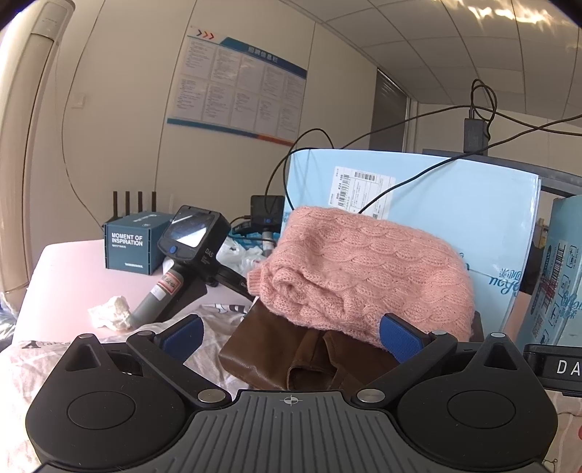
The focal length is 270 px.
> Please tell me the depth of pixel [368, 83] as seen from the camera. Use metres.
2.668 metres
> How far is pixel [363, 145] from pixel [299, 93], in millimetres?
1108 millimetres
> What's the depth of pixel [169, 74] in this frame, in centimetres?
135.0 centimetres
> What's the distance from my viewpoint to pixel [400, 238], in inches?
10.3 inches
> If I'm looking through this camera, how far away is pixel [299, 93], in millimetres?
2082 millimetres
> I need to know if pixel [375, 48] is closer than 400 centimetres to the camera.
yep
